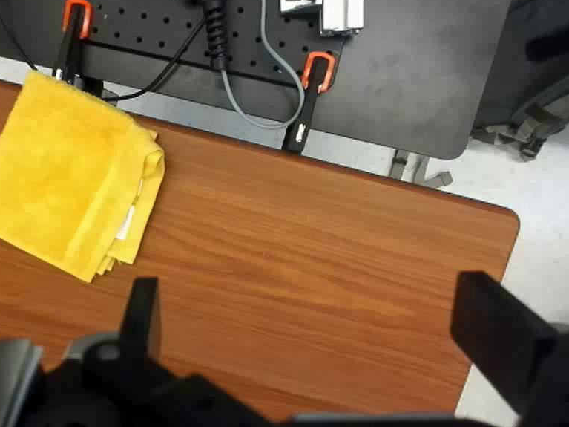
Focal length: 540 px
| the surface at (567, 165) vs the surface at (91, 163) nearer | surface at (91, 163) |
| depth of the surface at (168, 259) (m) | 0.573 |
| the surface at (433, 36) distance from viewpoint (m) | 0.594 |
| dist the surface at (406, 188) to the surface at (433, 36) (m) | 0.163 |
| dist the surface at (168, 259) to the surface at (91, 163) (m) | 0.129 |
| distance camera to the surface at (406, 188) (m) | 0.571 |
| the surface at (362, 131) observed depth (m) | 0.607 |
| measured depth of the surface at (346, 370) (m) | 0.587 |
